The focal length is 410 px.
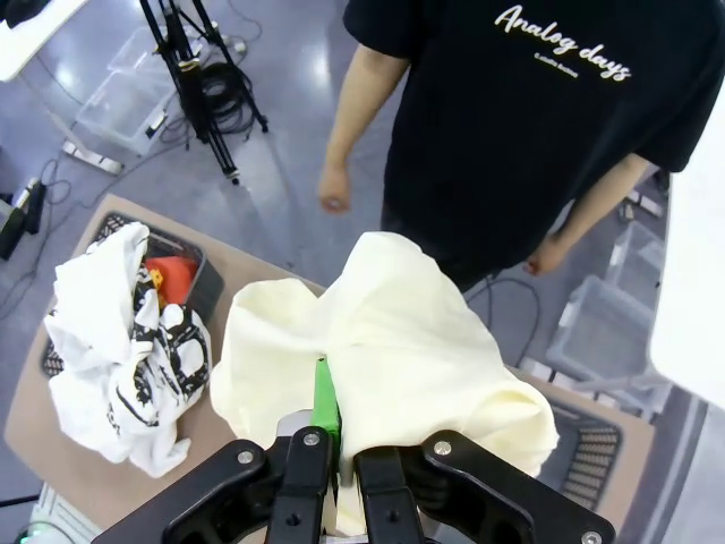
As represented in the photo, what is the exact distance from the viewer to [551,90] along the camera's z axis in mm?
376

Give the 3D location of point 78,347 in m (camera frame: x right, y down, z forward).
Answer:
(-0.393, 0.091, 0.469)

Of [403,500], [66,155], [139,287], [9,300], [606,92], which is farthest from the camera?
[66,155]

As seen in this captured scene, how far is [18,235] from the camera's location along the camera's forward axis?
161.2 centimetres

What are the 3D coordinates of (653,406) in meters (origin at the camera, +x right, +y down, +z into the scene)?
(1.222, 0.525, 1.377)

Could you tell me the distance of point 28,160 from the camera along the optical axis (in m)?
1.78

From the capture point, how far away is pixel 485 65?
39.7cm

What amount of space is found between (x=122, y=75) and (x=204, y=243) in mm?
1792

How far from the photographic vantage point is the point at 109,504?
56.8cm

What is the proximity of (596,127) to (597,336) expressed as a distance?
1341 mm

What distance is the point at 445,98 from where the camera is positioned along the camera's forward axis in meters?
0.47

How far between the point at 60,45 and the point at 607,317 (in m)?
3.76

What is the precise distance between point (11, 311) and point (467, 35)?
88.21 inches

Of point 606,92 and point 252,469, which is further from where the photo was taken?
point 606,92

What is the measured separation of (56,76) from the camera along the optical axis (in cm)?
193.7

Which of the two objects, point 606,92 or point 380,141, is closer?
point 606,92

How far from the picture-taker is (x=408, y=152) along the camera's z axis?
2.038 feet
